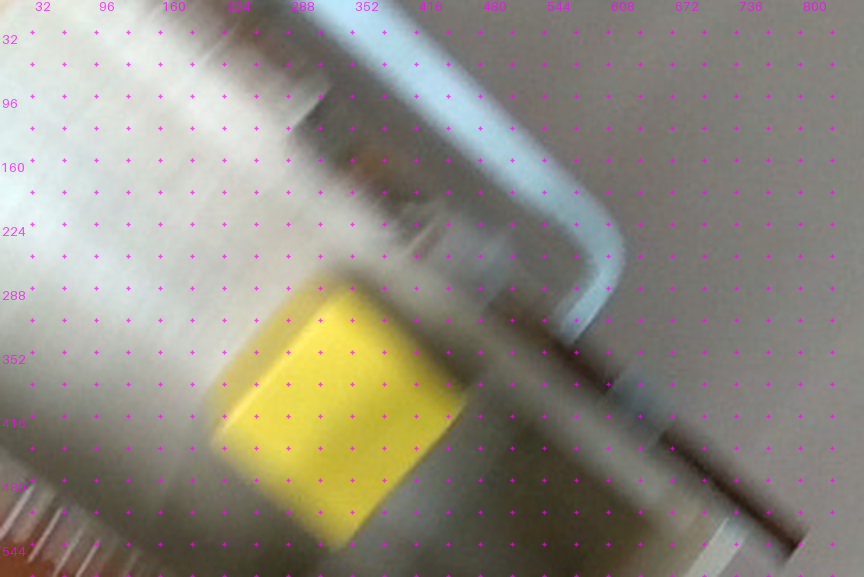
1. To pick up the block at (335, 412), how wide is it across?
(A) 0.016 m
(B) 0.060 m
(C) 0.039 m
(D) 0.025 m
B
